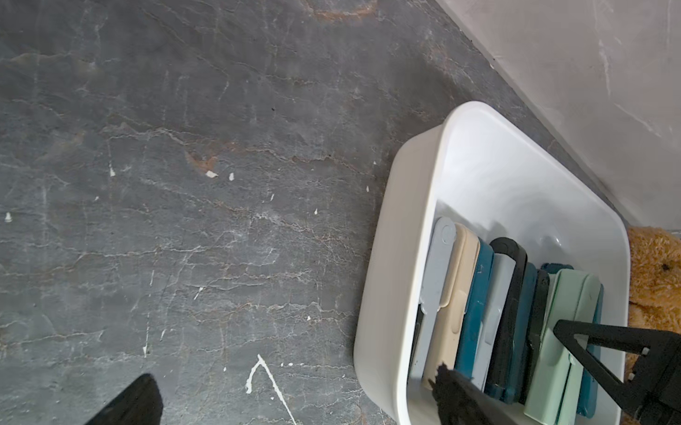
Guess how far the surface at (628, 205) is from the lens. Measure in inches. About 25.9 inches.
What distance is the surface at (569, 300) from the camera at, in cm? About 37.1 centimetres.
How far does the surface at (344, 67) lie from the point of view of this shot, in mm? About 278 millimetres.
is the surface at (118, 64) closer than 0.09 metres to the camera No.
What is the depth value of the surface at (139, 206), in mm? About 179 millimetres.
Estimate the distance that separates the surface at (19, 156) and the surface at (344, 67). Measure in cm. About 23.6 centimetres.
